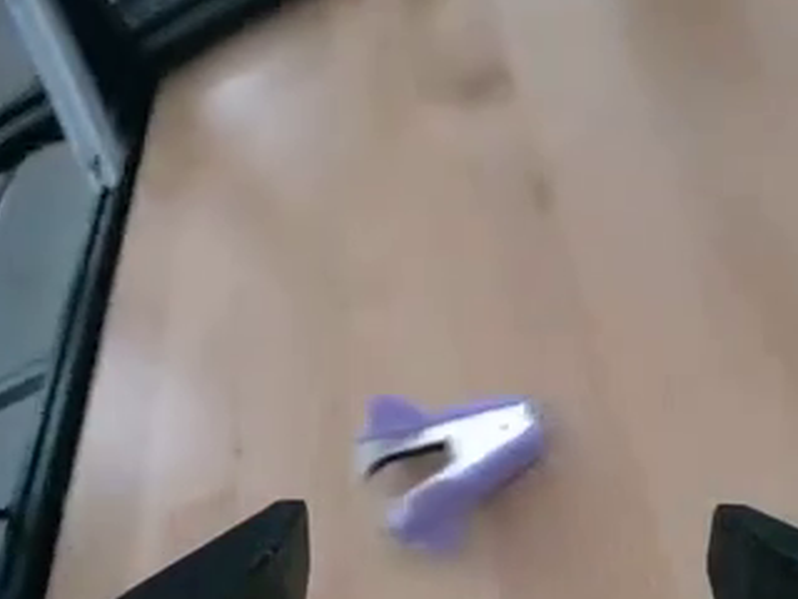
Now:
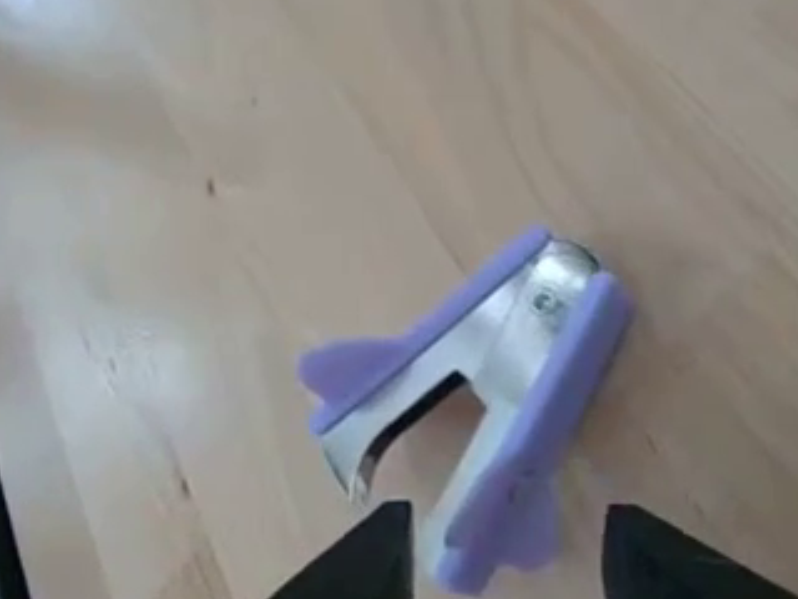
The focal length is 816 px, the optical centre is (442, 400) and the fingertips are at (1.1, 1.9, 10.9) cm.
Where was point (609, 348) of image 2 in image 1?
[522, 465]
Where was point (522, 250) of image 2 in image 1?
[507, 399]
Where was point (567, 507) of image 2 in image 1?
[471, 531]
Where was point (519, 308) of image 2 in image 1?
[492, 425]
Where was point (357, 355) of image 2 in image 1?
[402, 409]
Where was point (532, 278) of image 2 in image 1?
[506, 413]
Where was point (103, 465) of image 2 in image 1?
[179, 425]
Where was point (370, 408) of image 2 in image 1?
[390, 440]
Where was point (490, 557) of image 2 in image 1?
[424, 531]
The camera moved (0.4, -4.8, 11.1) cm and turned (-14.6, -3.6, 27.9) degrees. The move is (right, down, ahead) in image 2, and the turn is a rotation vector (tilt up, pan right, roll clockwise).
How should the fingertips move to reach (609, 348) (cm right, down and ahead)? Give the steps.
Match in image 1: (522, 465)
Lens distortion: small
Without the rotation = (522, 465) rotated by (14.6, 3.6, -27.9) degrees = (545, 204)
Parallax in y = 204 - 348 = -144 px
Pixels from centre = 204 - 400 = -196 px
Depth = (focal length × move down - pixels from centre × move ahead) / parallax = (816 × (-4.8) - (-196) × 11.1) / (-144) = (-3916.8 - (-2175.6)) / (-144) = -1741.2 / (-144) = 12.1 cm
Right of the camera = (x - centre x) × depth / focal length = (609 - 442) × 12.1 / 816 = 2.5 cm
Down from the camera = (y - centre y) × depth / focal length = (348 - 400) × 12.1 / 816 = -0.8 cm
From the fingertips = (right, down, depth) - fingertips = (2.5, -0.8, 12.1) - (1.1, 1.9, 10.9) = (1.4, -2.7, 1.2) cm
Between the fingers? no
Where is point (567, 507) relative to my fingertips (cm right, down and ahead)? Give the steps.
Match in image 1: (471, 531)
Lens distortion: small
Without the rotation = (471, 531) rotated by (14.6, 3.6, -27.9) degrees = (529, 289)
Parallax in y = 289 - 507 = -218 px
Pixels from centre = 289 - 400 = -111 px
Depth = (focal length × move down - pixels from centre × move ahead) / parallax = (816 × (-4.8) - (-111) × 11.1) / (-218) = (-3916.8 - (-1232.1)) / (-218) = -2684.7 / (-218) = 12.3 cm
Right of the camera = (x - centre x) × depth / focal length = (567 - 442) × 12.3 / 816 = 1.9 cm
Down from the camera = (y - centre y) × depth / focal length = (507 - 400) × 12.3 / 816 = 1.6 cm
From the fingertips = (right, down, depth) - fingertips = (1.9, 1.6, 12.3) - (1.1, 1.9, 10.9) = (0.8, -0.3, 1.4) cm
Between the fingers? maybe
